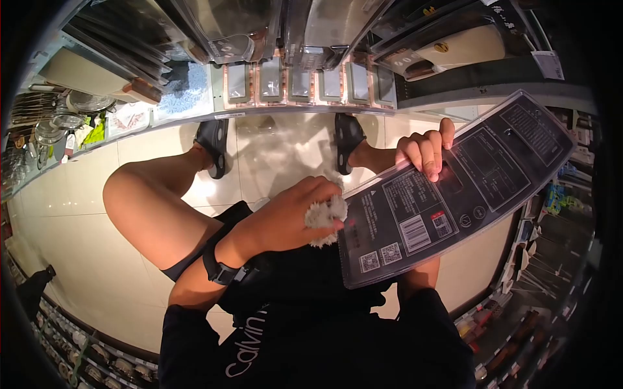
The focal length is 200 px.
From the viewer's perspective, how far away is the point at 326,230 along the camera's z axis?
230 mm

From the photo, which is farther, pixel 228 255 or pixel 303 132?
pixel 303 132

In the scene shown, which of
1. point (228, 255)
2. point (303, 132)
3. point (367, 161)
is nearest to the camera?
point (228, 255)

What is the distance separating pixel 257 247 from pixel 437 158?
0.25 m

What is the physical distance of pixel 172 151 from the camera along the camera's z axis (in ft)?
2.11

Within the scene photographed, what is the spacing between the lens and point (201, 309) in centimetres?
26.2

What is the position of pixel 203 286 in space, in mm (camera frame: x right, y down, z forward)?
(-148, 138, 249)

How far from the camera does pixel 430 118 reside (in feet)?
2.27

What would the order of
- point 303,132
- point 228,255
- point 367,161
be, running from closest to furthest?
1. point 228,255
2. point 367,161
3. point 303,132

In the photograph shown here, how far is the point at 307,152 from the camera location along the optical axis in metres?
0.74

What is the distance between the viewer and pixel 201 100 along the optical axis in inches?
18.72

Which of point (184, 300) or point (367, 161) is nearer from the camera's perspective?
point (184, 300)

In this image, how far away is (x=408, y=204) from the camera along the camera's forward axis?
207 mm

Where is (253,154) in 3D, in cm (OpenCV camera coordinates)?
(-17.9, -14.6, 71.5)

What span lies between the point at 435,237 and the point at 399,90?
0.83m

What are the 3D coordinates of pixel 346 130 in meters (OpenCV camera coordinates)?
(0.150, -0.218, 0.650)

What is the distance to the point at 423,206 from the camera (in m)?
0.19

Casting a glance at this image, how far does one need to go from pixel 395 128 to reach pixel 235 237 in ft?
2.62

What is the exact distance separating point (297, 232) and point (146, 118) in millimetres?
596

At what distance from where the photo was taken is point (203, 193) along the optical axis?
2.280ft

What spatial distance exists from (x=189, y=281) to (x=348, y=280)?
23.2 cm

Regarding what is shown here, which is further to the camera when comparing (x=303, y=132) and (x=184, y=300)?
(x=303, y=132)

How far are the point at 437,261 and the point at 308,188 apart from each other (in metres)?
0.27
